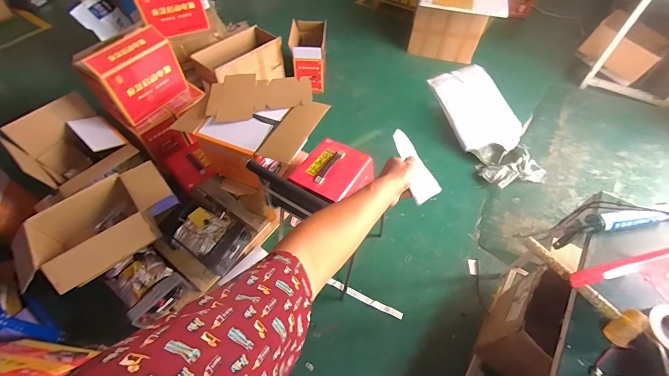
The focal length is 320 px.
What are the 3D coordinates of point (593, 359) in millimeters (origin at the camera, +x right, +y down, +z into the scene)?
(595, 396, 725)

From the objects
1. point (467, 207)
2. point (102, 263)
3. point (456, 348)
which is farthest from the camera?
point (467, 207)

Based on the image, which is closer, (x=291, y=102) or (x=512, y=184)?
(x=291, y=102)

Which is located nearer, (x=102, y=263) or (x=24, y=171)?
(x=102, y=263)

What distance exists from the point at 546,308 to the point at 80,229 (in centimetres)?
192.5

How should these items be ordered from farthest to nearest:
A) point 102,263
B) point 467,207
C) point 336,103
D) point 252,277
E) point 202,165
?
1. point 336,103
2. point 467,207
3. point 202,165
4. point 102,263
5. point 252,277

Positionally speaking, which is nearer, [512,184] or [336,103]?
[512,184]

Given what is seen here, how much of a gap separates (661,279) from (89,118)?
2177 millimetres

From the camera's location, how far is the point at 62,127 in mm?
1453

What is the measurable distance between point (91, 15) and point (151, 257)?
176.5 centimetres

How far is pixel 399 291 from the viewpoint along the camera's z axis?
1.515 m

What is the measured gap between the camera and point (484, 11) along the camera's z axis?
7.291 ft

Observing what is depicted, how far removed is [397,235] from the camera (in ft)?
5.741

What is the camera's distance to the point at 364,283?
1.518 m

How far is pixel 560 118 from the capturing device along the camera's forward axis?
224.5 centimetres

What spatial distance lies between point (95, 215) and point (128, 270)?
0.854 feet

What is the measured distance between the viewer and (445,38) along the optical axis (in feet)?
8.373

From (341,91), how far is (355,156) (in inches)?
55.48

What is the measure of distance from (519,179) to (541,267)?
3.168 ft

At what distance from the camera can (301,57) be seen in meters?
2.151

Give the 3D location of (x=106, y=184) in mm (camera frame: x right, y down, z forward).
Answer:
(-904, -14, 1248)

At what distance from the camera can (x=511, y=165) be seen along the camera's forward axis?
1.901 m

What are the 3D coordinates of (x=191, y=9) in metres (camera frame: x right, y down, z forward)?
(-0.911, -1.139, 2.014)
